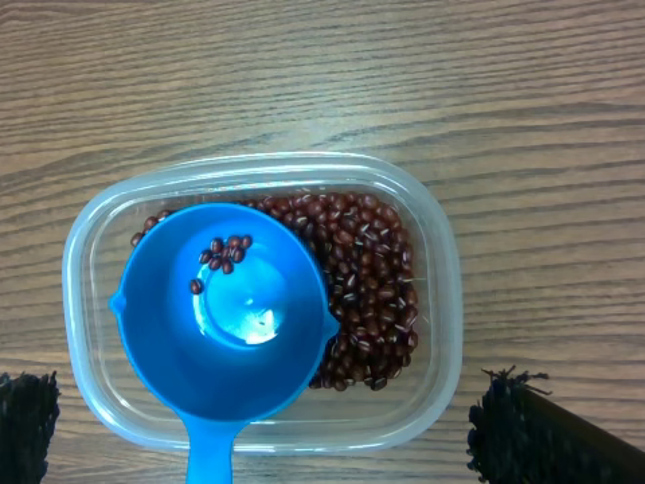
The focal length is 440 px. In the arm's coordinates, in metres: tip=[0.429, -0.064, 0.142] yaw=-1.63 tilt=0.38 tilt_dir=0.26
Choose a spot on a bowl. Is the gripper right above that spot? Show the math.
Bowl: pixel (359, 418)
Going straight down, the gripper lands at: (303, 301)
Offset right in the picture ≈ 0.025 m
Offset up in the picture ≈ -0.049 m
Picture right, in the arm's axes = (cos(yaw), sin(yaw)) = (cos(-1.63), sin(-1.63)) = (-0.059, -0.998)
Picture up, in the arm's axes = (-sin(yaw), cos(yaw)) = (0.998, -0.059)
Move = offset right * picture right + offset up * picture up = 0.025 * (-0.059, -0.998) + (-0.049) * (0.998, -0.059) = (-0.050, -0.022) m
Target = tip + move = (0.429, -0.064) + (-0.050, -0.022) = (0.379, -0.086) m
Distance to move = sqrt((-0.050)^2 + (-0.022)^2) = 0.055 m
Lined up (within 0.02 m)? 0.055 >= 0.02, so no
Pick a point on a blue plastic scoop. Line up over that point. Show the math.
Blue plastic scoop: pixel (225, 344)
Going straight down, the gripper lands at: (303, 301)
Offset right in the picture ≈ -0.041 m
Offset up in the picture ≈ -0.026 m
Picture right, in the arm's axes = (cos(yaw), sin(yaw)) = (cos(-1.63), sin(-1.63)) = (-0.059, -0.998)
Picture up, in the arm's axes = (-sin(yaw), cos(yaw)) = (0.998, -0.059)
Move = offset right * picture right + offset up * picture up = -0.041 * (-0.059, -0.998) + (-0.026) * (0.998, -0.059) = (-0.024, 0.042) m
Target = tip + move = (0.429, -0.064) + (-0.024, 0.042) = (0.405, -0.022) m
Distance to move = sqrt((-0.024)^2 + 0.042^2) = 0.048 m
Already lined up (within 0.02 m)? 0.048 >= 0.02, so no
